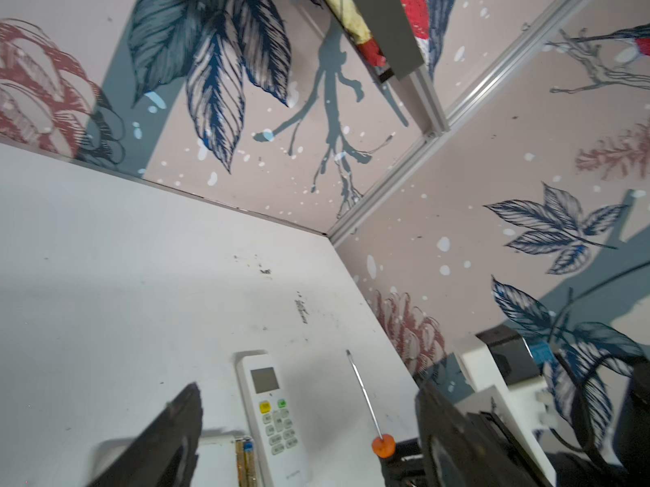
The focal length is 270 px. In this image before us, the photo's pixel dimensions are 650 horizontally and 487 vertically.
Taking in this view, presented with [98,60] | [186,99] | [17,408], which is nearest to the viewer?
[17,408]

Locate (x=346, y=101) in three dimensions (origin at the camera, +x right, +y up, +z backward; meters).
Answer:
(0.042, 0.269, -0.553)

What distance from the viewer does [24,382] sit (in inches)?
7.29

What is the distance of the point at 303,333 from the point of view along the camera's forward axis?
457 mm

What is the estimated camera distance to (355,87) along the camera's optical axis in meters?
0.541

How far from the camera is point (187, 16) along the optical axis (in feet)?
1.075

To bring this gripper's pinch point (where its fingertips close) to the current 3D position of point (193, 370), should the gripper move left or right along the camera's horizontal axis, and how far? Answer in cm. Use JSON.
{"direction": "left", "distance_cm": 13.2}

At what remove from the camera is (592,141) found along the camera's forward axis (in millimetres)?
582

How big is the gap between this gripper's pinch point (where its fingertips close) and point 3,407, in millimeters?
229

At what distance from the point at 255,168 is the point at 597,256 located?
68.2cm

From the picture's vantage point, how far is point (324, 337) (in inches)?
19.55

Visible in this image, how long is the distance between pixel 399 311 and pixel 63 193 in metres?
0.720

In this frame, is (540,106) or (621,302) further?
(540,106)

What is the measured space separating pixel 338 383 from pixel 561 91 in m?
0.734

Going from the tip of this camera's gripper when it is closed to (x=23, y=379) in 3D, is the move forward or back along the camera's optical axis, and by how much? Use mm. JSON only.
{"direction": "forward", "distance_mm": 91}

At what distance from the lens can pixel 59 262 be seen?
0.248m

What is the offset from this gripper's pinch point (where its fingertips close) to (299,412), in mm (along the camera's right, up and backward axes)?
(-27, -154, -258)

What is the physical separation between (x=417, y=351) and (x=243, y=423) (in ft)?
1.790

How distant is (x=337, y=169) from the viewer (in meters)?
0.688

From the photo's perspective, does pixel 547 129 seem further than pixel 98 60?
Yes

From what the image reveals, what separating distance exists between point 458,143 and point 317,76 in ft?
1.427

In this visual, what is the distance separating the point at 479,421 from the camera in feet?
0.824

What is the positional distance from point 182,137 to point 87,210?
0.601ft

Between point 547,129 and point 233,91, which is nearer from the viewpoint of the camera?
point 233,91

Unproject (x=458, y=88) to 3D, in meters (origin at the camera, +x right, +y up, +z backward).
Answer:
(0.325, 0.355, -0.688)

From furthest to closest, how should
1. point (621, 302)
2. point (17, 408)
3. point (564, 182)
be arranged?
point (564, 182) > point (621, 302) > point (17, 408)

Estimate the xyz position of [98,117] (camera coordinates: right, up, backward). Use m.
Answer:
(-0.306, 0.159, -0.346)
